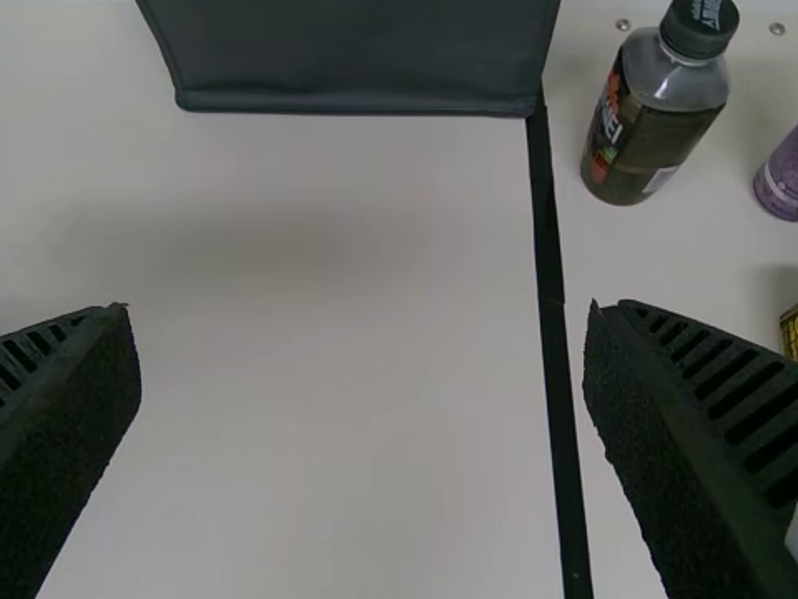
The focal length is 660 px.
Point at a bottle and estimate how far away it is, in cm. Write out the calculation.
Location: (664, 97)
Endpoints: (610, 71), (711, 122)
Size in the image = sqrt((711 - 610)^2 + (122 - 71)^2) = 113 px
True size ≈ 7.1 cm
Depth = focal length * true size / size in the image = 660 * 7.1 / 113 = 41.5 cm
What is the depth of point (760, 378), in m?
0.085
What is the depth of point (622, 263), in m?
0.490
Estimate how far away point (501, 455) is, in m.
0.430
